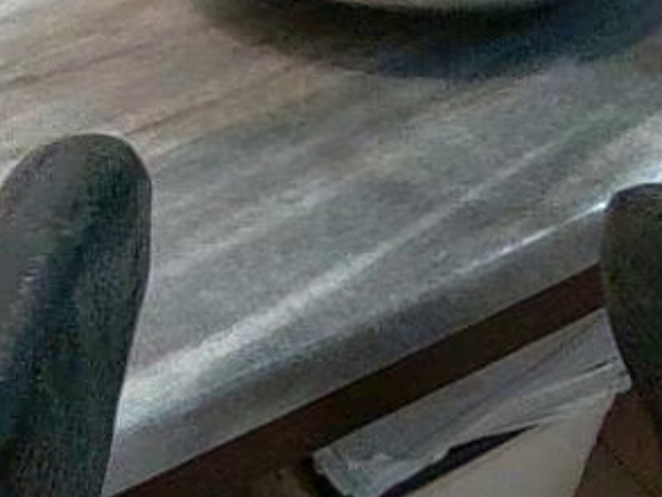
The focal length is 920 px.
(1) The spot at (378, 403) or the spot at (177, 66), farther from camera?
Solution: The spot at (177, 66)
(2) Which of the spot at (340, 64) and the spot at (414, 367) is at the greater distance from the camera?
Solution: The spot at (340, 64)
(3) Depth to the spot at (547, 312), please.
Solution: Roughly 20.2 cm
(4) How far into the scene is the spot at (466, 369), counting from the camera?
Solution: Roughly 19.8 cm
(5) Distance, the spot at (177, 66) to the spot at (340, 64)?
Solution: Roughly 4.3 cm
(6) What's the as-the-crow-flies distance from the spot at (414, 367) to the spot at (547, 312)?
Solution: Roughly 3.5 cm
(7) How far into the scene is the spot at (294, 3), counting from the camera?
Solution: Roughly 26.0 cm
